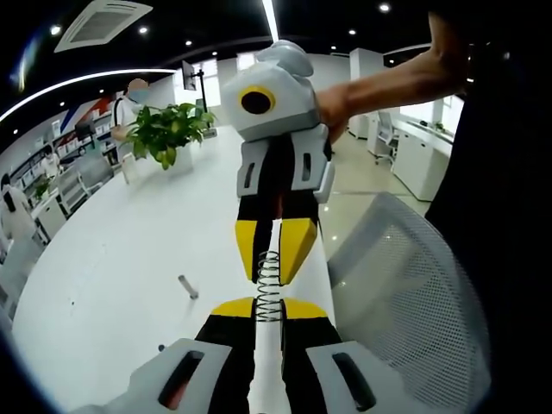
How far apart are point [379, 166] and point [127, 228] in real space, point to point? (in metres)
Close to 3.270 m.
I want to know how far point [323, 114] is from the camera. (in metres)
Around 0.167 m.
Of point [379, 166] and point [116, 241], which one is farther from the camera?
Point [379, 166] is the more distant one.
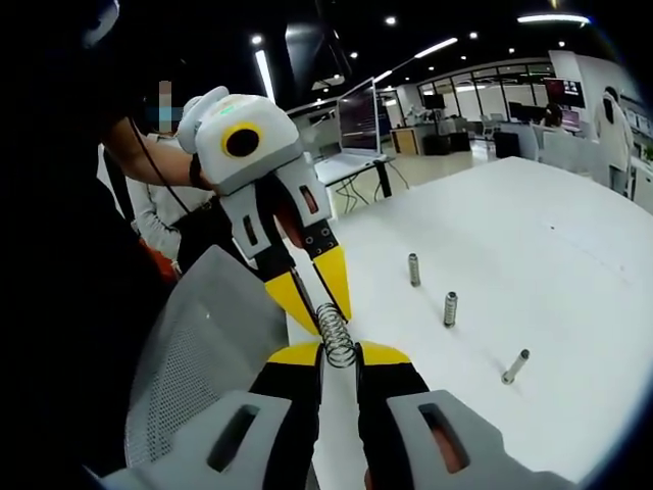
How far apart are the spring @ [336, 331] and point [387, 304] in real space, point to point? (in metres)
Close to 0.215 m.
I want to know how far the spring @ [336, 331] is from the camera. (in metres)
Around 0.123 m.
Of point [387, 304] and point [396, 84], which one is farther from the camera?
Point [396, 84] is the more distant one.
